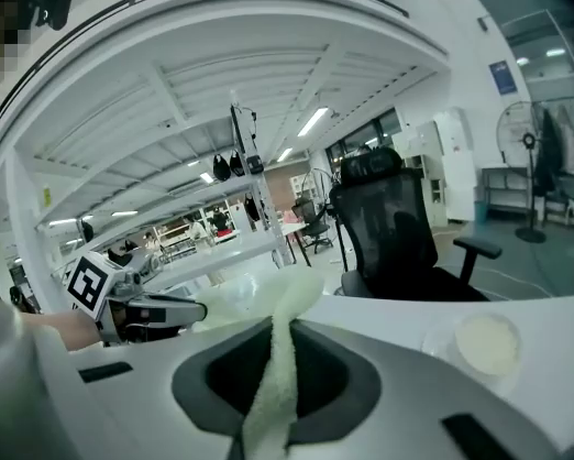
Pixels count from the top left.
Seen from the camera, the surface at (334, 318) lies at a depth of 301mm.
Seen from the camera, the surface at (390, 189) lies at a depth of 783mm.
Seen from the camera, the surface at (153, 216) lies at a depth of 784mm.
